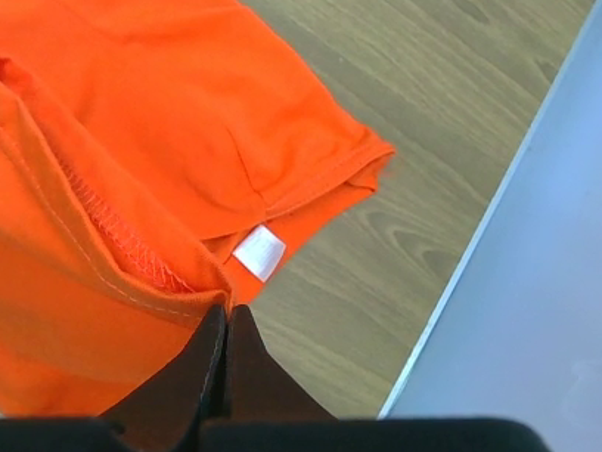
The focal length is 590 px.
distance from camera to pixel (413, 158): 16in.
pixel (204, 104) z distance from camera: 13in.
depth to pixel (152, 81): 13in.
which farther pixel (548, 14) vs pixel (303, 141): Pixel (548, 14).
